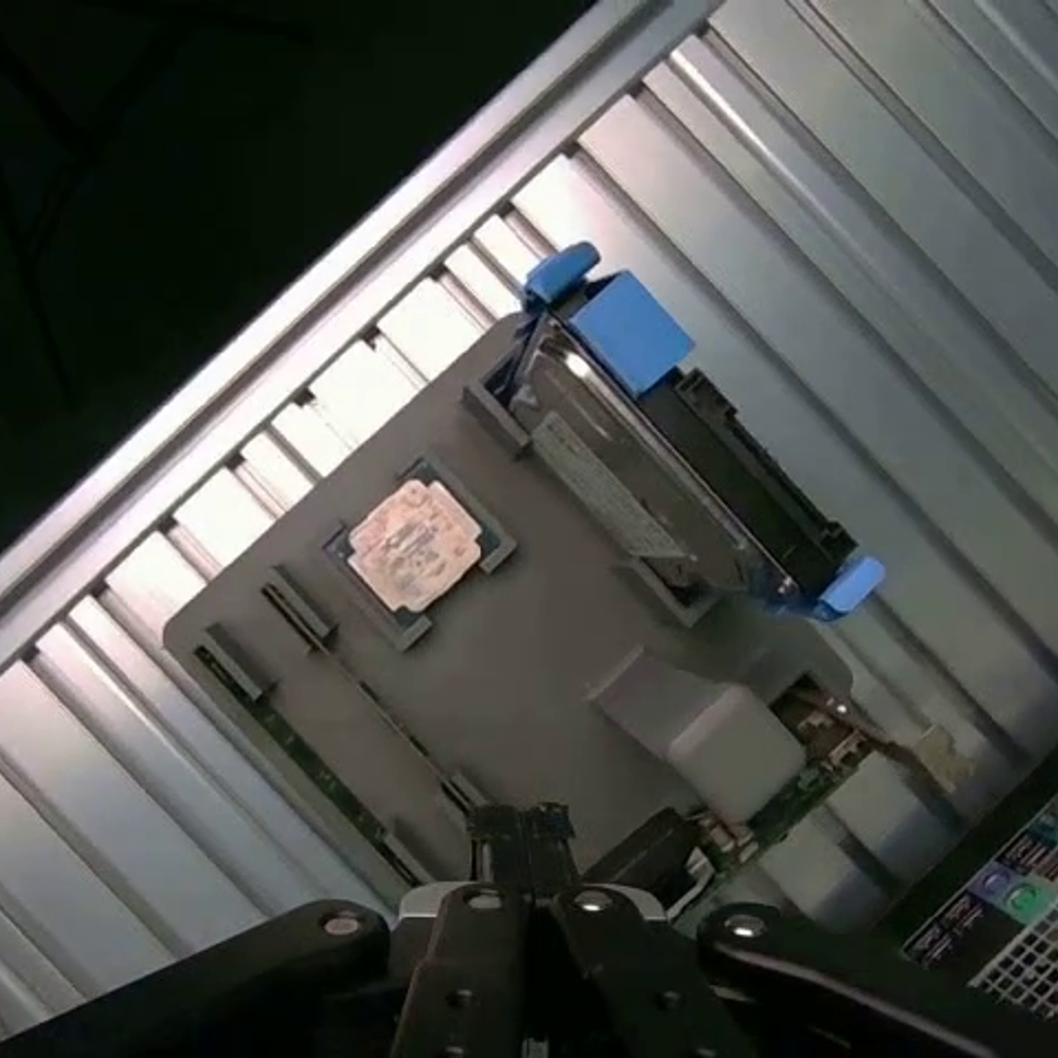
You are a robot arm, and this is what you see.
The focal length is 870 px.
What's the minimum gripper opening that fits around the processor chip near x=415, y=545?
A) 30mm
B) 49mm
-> B
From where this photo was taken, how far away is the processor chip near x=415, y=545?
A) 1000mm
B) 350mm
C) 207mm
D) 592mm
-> B
